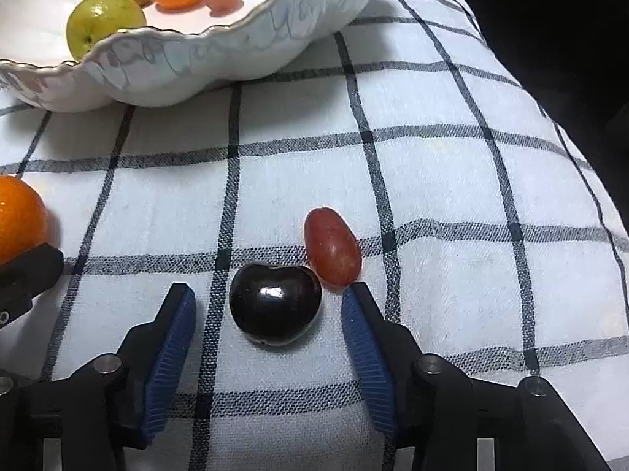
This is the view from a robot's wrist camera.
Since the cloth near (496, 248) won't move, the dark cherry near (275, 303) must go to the right in the image to meet it.
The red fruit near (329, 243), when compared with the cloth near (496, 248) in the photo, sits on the left.
